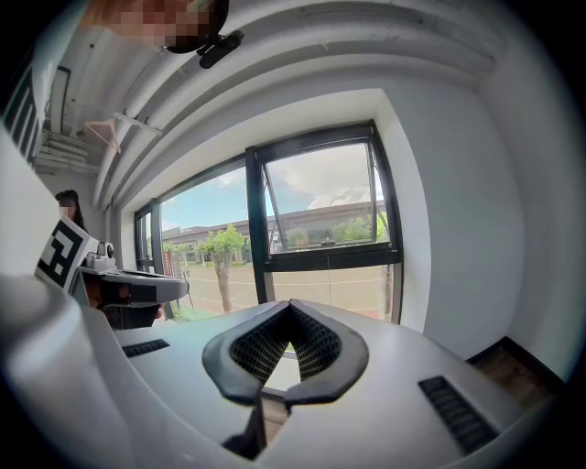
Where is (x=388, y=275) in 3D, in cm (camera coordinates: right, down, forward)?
(64.4, 28.7, 79.4)

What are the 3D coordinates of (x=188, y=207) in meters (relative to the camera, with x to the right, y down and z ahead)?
(-1.140, -0.273, 1.300)

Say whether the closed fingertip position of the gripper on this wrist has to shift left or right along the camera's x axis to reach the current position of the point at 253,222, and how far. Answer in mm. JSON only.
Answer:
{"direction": "left", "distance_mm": 255}

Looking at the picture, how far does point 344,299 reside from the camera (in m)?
0.895

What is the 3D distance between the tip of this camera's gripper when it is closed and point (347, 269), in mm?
877

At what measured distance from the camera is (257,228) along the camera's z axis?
2.955 ft

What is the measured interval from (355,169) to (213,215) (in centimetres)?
126.8

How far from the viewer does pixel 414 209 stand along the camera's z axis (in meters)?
0.530

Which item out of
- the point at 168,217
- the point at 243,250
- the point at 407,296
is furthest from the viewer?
the point at 168,217

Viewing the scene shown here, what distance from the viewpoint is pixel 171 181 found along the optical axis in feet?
3.788

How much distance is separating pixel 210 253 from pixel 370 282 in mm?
1397

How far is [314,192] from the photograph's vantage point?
1019 mm

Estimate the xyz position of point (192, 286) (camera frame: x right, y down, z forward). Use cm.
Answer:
(-115.5, 62.8, 134.9)

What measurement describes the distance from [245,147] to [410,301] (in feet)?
4.847

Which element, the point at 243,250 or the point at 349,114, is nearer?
the point at 349,114

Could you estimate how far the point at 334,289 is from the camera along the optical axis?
0.909m

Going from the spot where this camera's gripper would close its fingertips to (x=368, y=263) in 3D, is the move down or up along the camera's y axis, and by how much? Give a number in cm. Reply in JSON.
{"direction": "down", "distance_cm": 13.0}

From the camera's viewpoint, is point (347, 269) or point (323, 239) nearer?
point (347, 269)

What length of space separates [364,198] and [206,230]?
143.0 centimetres

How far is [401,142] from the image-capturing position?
1.661 ft

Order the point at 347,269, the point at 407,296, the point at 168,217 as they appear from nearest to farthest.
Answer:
1. the point at 407,296
2. the point at 347,269
3. the point at 168,217

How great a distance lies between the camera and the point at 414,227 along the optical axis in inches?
21.65

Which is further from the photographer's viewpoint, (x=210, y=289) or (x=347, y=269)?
(x=210, y=289)

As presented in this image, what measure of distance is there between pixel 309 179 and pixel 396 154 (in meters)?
0.606

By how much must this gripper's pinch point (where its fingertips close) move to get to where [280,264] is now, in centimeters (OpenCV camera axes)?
(-6.9, 15.7, 78.5)

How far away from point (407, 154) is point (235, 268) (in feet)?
4.611

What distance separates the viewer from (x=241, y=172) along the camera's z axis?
1070 mm
